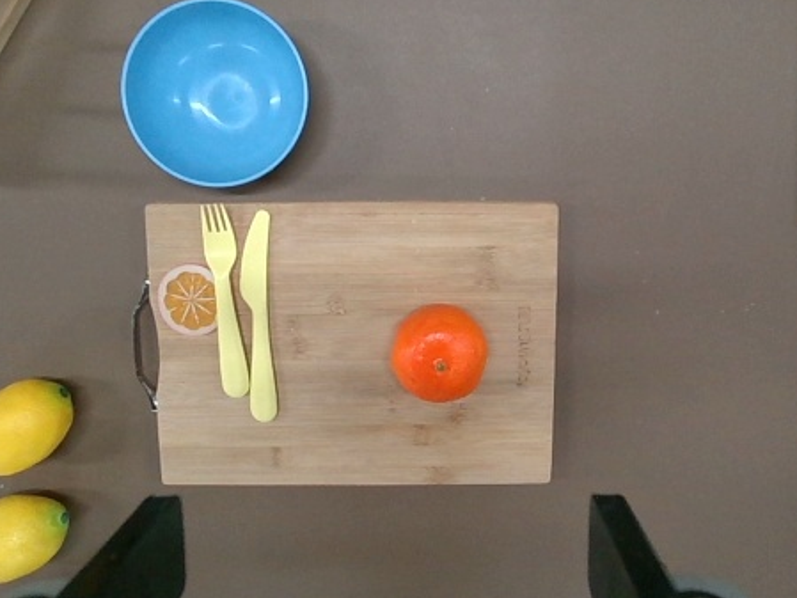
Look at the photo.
tool tip to the orange located at (439, 350), distance please
It measures 34.1 centimetres.
How far must I translate sideways so my jaws align with the cutting board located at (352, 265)?
Estimate: 5.4 centimetres to the left.
remaining end effector advance to the cutting board?
Something like 39.2 centimetres.
In the image, to point at the cutting board, up or down for the end effector?
Up, in the camera frame.
